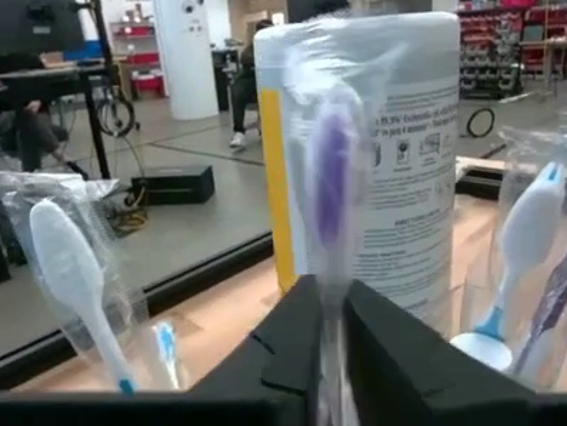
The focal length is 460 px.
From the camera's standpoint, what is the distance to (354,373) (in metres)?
0.090

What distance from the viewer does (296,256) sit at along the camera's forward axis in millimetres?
249

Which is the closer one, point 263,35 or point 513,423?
point 513,423

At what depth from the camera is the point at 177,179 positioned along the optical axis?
3.239 metres

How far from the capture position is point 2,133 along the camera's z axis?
2.808 m

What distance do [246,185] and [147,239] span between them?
1.048 metres

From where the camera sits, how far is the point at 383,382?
0.238 feet

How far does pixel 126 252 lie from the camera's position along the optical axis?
2552 mm

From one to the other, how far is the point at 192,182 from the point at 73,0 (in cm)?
131.2

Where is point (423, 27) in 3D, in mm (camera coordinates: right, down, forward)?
(60, -80, 198)

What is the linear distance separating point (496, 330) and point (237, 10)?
5786mm

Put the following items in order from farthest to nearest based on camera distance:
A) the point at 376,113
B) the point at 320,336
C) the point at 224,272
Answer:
the point at 224,272
the point at 376,113
the point at 320,336

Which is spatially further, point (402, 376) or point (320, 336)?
point (320, 336)

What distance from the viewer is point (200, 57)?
533.4 centimetres

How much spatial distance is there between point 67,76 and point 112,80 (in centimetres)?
27.2

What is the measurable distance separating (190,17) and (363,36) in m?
5.487

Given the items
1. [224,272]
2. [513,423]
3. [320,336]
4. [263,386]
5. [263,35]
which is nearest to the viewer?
[513,423]

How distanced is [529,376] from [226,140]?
4775 millimetres

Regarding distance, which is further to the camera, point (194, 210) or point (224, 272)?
point (194, 210)

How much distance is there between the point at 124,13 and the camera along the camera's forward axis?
5278 millimetres

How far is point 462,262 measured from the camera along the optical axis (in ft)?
1.420

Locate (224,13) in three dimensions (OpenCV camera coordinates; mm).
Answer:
(-690, -2345, 5445)

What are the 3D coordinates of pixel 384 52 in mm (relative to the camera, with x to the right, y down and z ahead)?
(43, -68, 195)
